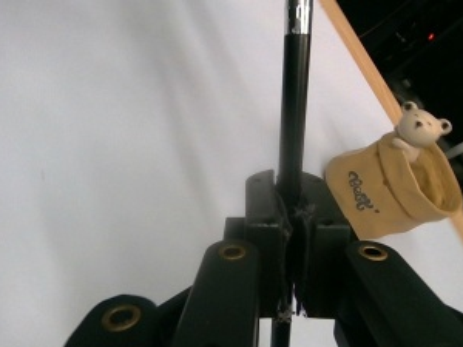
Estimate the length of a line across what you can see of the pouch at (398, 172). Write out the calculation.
Actual size: about 7.0 cm
Edges: (380, 139), (427, 223)
Apparent size = sqrt((427 - 380)^2 + (223 - 139)^2) = 96 px
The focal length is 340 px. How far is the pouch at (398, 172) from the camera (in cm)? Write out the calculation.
Distance = focal length * actual size / apparent size = 340 * 7.0 / 96 = 24.8 cm
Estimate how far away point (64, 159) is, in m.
0.187
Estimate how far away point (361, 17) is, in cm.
140.8
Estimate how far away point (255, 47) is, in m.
0.329
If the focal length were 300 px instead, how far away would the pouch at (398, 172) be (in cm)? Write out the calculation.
Distance = focal length * actual size / apparent size = 300 * 7.0 / 96 = 21.9 cm
